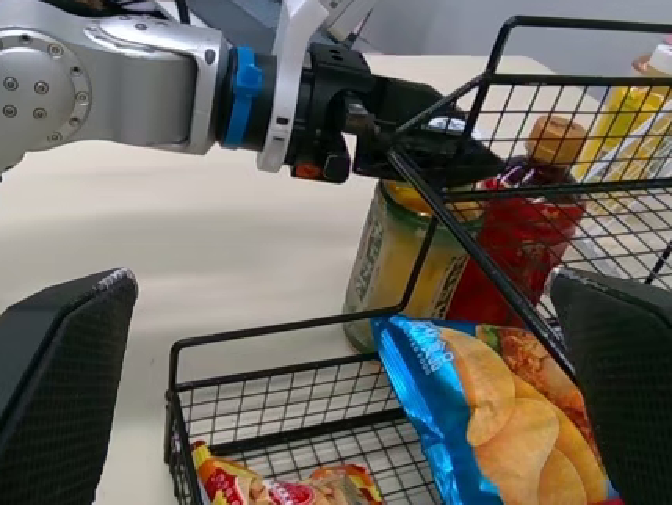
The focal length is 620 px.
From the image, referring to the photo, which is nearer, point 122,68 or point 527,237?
point 122,68

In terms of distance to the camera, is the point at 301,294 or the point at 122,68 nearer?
the point at 122,68

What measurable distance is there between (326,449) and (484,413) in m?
0.097

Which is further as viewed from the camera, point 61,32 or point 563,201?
point 563,201

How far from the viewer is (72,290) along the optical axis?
8.1cm

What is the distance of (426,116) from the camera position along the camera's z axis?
22.2 cm

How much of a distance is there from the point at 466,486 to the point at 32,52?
251 mm

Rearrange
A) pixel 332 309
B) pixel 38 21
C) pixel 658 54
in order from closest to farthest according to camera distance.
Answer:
pixel 38 21 → pixel 332 309 → pixel 658 54

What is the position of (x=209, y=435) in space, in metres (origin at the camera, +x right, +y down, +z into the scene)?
(-0.065, 0.094, 0.313)

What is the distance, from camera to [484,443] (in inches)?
10.15

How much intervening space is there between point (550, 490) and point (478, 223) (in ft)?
0.443

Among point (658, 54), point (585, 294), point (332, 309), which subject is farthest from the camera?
point (658, 54)

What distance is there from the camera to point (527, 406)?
10.37 inches

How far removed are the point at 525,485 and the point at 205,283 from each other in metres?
0.238

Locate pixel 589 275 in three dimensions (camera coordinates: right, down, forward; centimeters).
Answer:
(4.1, 0.4, 10.0)

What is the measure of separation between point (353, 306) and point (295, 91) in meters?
0.150

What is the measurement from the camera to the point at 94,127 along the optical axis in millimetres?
268

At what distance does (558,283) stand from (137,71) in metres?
0.209

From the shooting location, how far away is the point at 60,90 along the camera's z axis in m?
0.247

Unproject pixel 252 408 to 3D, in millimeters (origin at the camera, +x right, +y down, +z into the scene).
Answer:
(-45, 84, 329)

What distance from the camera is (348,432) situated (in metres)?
0.336

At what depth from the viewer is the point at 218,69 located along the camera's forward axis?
266 millimetres

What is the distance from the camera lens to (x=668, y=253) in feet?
1.179
